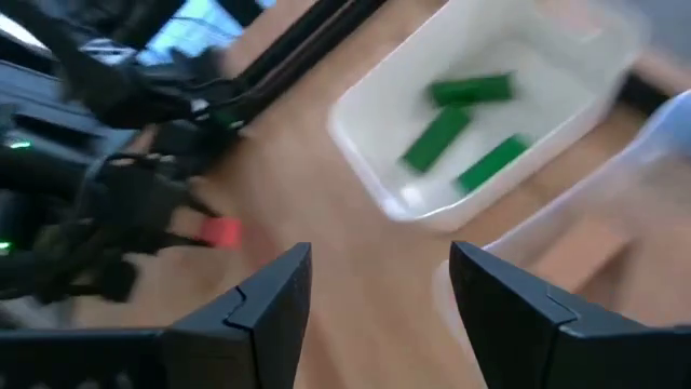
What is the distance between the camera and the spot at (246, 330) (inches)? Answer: Looks like 2.3 in.
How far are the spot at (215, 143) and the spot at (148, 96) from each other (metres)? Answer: I get 0.103 m.
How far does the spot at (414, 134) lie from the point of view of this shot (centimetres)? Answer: Roughly 35.5 cm.
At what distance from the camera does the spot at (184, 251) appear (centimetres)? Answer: It's 46.6 cm away.
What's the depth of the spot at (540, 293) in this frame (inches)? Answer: Close to 2.8 in.
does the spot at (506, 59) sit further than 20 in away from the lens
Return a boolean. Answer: False
